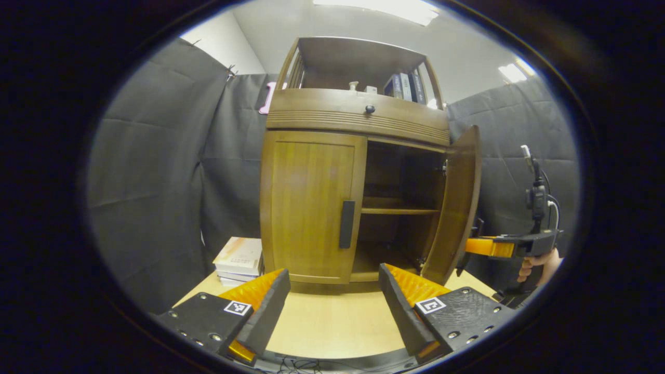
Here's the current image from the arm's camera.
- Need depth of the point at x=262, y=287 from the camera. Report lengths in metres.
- About 0.088 m.
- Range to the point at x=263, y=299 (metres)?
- About 0.074 m.
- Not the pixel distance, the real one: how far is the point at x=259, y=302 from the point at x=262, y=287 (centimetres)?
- About 1.9 cm.
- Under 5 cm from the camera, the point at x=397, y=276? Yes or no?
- No.
